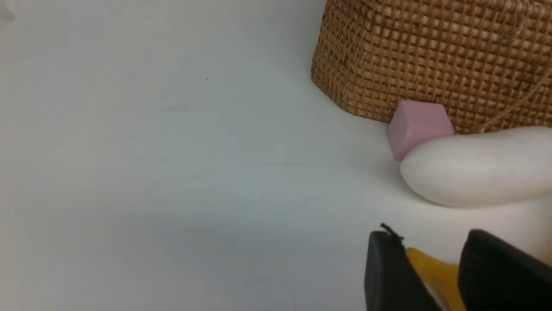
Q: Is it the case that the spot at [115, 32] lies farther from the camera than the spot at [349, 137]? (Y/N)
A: Y.
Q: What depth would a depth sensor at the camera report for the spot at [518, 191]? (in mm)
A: 257 millimetres.
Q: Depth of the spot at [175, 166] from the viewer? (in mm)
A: 269 millimetres.
